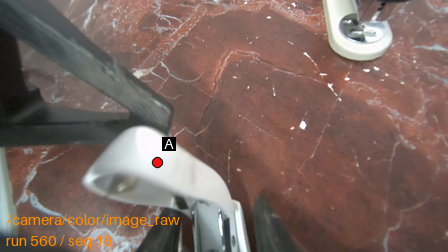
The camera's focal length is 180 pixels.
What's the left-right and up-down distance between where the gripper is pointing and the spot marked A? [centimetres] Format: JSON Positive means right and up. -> {"right_cm": -1.6, "up_cm": 5.0}
